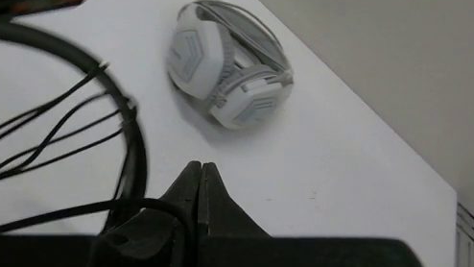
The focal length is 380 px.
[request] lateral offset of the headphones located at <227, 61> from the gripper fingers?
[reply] 1.8 cm to the right.
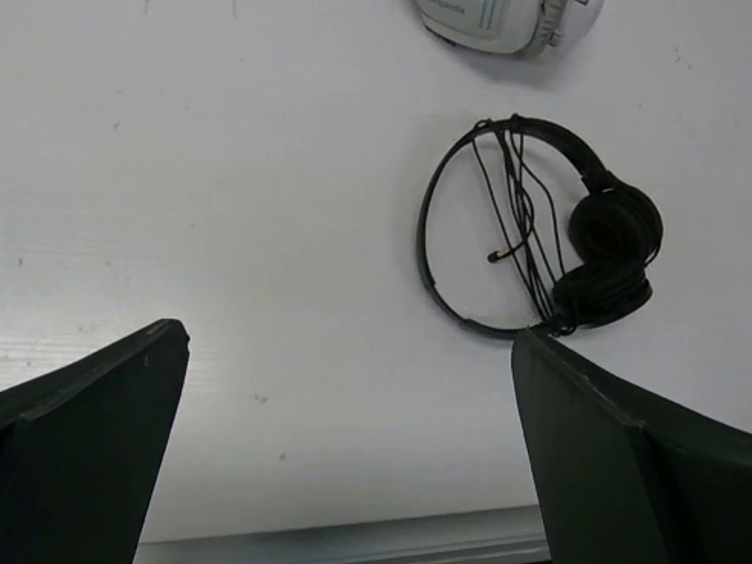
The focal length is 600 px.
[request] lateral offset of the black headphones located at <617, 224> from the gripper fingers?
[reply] 18.9 cm to the right.
